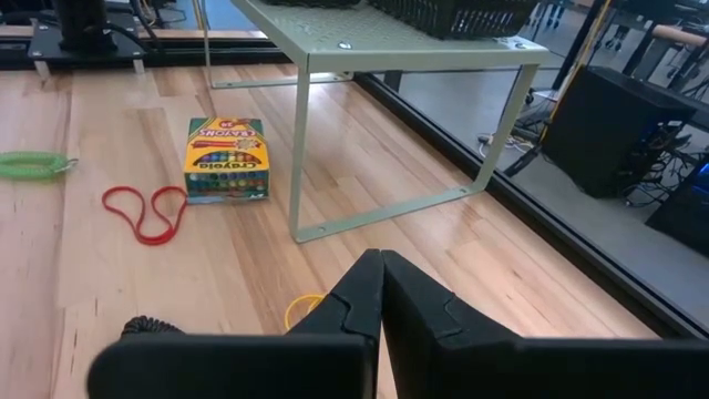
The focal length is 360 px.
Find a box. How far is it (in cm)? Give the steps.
Position in the image: (227, 175)
Edge pixels: (185, 161), (267, 156)
Size in pixels = √((267 − 185)² + (161 − 156)²) = 82 px
True size ≈ 7.1 cm
Distance = focal length × true size / size in pixels = 360 × 7.1 / 82 = 31.2 cm
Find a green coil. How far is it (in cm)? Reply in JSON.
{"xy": [26, 165], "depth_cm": 31.5}
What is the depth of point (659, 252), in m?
1.732
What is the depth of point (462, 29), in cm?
27.6
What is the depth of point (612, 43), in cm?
285.1
